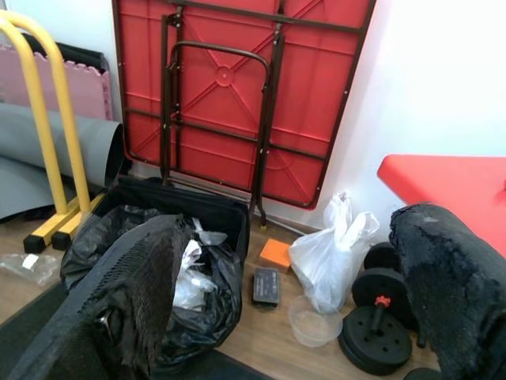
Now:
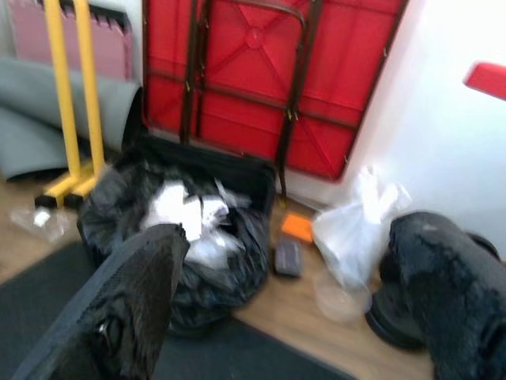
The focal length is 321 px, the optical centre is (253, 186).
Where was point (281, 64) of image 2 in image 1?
[251, 101]
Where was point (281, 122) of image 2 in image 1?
[255, 153]
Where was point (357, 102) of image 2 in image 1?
[325, 134]
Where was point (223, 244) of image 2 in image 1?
[197, 283]
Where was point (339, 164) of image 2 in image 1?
[312, 191]
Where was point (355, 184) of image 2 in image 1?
[328, 210]
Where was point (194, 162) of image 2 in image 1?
[172, 201]
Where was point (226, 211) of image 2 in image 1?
[199, 252]
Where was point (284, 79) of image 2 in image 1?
[254, 114]
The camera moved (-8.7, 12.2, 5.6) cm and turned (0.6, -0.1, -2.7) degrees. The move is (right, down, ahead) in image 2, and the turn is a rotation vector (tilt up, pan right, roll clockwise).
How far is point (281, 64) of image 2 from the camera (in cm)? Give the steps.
Same point in image 1: (251, 101)
Lens distortion: small
Corrected for the turn = (251, 101) rotated by (-0.6, 0.1, 2.7) degrees = (255, 105)
Disparity in y = 105 - 64 = 41 px
Pixels from centre = 105 - 186 = -81 px
Depth = (focal length * move down - pixels from centre * move ahead) / disparity = (321 * 12.2 - (-81) * 5.6) / 41 = (3916.2 - (-453.6)) / 41 = 4369.8 / 41 = 106.6 cm
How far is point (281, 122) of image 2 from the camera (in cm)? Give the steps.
Same point in image 1: (255, 153)
Lens distortion: small
Corrected for the turn = (255, 153) rotated by (-0.6, 0.1, 2.7) degrees = (257, 157)
Disparity in y = 157 - 122 = 35 px
Pixels from centre = 157 - 186 = -29 px
Depth = (focal length * move down - pixels from centre * move ahead) / disparity = (321 * 12.2 - (-29) * 5.6) / 35 = (3916.2 - (-162.4)) / 35 = 4078.6 / 35 = 116.5 cm
